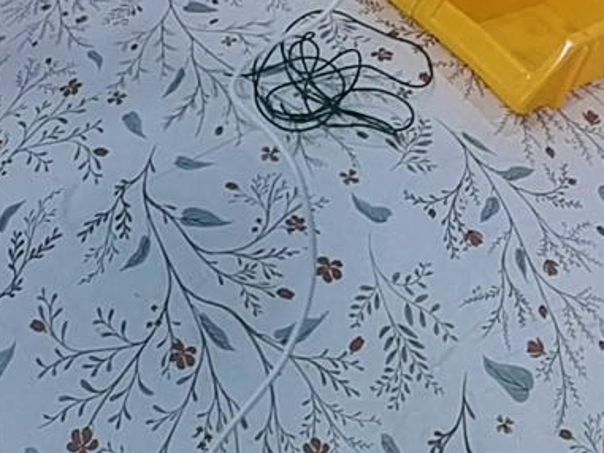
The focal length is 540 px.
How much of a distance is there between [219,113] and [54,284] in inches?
6.51

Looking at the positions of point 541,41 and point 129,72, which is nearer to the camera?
point 129,72

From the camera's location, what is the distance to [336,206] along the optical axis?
335mm

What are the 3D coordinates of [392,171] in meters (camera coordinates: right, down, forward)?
(0.059, -0.036, 0.350)

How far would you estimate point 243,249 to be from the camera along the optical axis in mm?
318

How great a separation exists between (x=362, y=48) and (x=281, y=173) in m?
0.144

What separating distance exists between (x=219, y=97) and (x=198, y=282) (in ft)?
0.497

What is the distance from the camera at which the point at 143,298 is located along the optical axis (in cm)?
29.9

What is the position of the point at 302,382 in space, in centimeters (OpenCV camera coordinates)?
(0.1, 8.1, 27.5)

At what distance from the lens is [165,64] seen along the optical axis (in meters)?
0.408

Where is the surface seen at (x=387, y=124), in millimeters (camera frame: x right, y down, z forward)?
(60, -71, 369)

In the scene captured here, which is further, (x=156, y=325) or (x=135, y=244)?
(x=135, y=244)

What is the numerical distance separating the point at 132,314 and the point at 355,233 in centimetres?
14.0

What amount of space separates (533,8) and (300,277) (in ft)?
1.173

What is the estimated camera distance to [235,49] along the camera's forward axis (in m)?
0.417

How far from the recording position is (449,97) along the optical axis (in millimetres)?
390

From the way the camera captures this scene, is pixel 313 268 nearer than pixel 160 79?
Yes

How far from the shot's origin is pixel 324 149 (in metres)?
0.360

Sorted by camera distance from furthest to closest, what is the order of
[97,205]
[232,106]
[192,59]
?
[192,59]
[232,106]
[97,205]

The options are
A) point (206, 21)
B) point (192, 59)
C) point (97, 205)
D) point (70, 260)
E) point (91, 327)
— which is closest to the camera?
point (91, 327)

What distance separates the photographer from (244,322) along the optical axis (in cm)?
29.3

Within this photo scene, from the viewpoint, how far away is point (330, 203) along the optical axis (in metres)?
0.337

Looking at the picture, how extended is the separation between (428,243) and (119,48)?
11.66 inches
